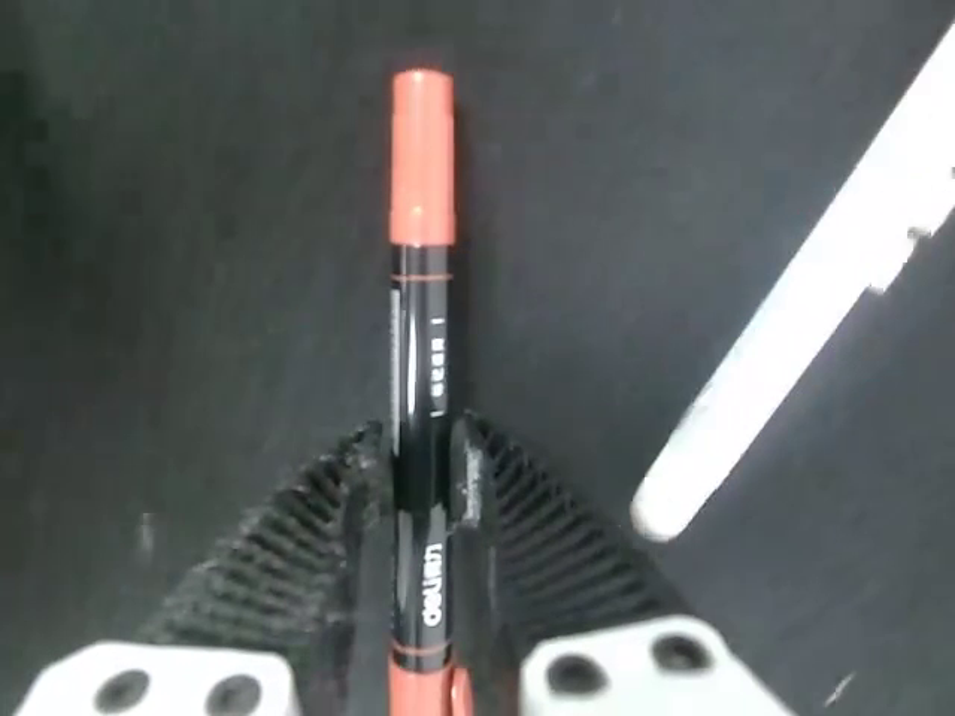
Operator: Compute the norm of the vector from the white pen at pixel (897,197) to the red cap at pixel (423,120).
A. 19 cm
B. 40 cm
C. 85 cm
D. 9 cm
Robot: D
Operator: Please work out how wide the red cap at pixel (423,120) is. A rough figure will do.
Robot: 1 cm.
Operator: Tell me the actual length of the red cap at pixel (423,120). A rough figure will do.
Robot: 3 cm.
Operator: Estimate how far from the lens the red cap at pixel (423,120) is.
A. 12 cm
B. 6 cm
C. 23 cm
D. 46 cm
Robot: A
